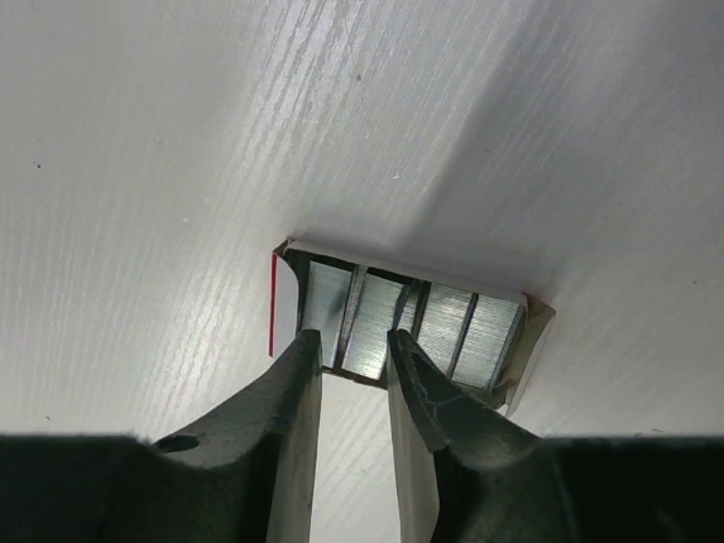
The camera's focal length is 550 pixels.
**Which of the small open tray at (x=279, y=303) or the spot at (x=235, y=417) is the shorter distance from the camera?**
The spot at (x=235, y=417).

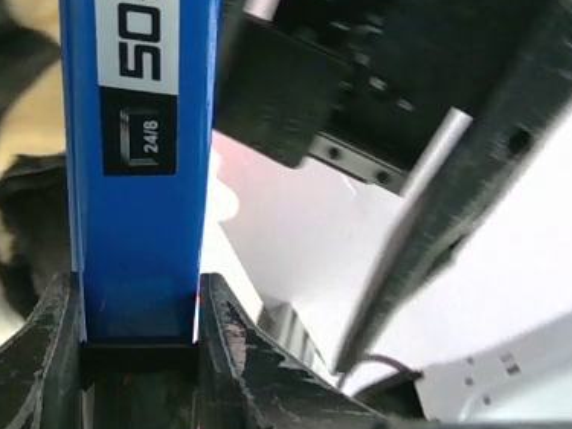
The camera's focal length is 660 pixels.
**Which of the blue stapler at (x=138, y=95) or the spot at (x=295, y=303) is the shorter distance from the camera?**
The blue stapler at (x=138, y=95).

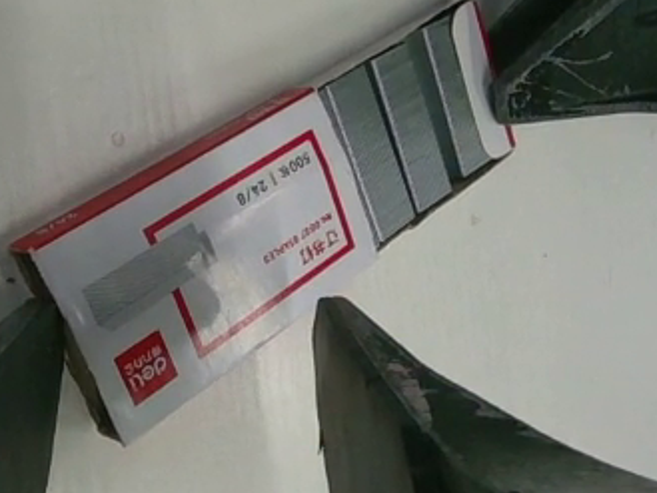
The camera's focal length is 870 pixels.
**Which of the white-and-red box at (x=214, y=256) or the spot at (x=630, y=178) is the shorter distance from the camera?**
The white-and-red box at (x=214, y=256).

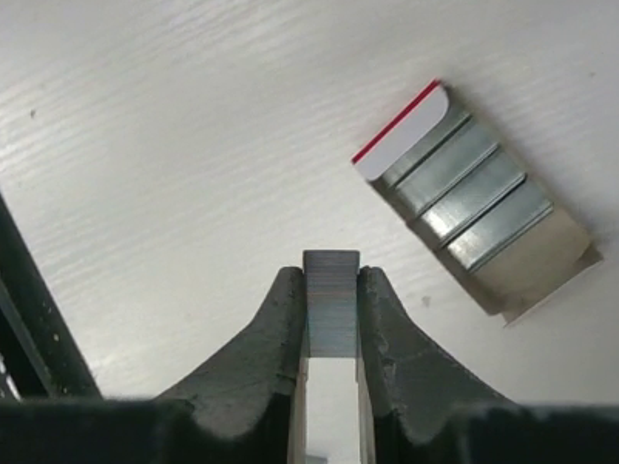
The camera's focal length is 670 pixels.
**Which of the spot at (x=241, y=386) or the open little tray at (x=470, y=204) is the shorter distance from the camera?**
The spot at (x=241, y=386).

